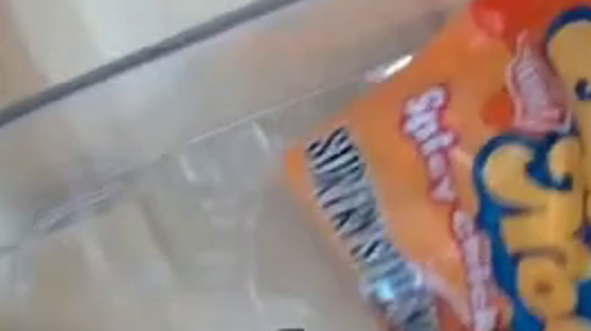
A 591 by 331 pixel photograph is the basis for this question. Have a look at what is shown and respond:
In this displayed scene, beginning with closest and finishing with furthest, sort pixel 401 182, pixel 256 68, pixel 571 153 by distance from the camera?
1. pixel 571 153
2. pixel 401 182
3. pixel 256 68

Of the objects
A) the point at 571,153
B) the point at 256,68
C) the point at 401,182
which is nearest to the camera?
the point at 571,153

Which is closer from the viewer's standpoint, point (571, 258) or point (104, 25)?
point (571, 258)

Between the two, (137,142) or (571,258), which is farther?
(137,142)

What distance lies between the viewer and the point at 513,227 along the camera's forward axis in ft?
0.44

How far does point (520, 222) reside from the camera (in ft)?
0.44

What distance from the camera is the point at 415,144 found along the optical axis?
0.15m

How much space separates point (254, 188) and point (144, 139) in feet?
0.10

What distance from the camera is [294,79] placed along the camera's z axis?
0.632 feet

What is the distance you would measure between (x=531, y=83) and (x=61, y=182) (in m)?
0.13

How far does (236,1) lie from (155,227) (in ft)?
0.21

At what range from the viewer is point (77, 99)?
19.7 centimetres

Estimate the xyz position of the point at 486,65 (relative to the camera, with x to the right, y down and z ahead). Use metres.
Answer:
(0.036, -0.019, 0.137)

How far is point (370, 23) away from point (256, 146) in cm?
4.4

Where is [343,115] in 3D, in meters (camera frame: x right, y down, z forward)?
(0.011, -0.011, 0.162)

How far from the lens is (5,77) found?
197mm

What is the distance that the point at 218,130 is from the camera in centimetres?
19.5

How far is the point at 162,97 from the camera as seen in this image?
7.69 inches

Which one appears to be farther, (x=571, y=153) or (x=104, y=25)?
(x=104, y=25)

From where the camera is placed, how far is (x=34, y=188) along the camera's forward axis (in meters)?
0.20

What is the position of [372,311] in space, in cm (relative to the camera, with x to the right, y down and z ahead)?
(2.1, 4.0, 19.3)

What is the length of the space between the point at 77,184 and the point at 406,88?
0.10 metres
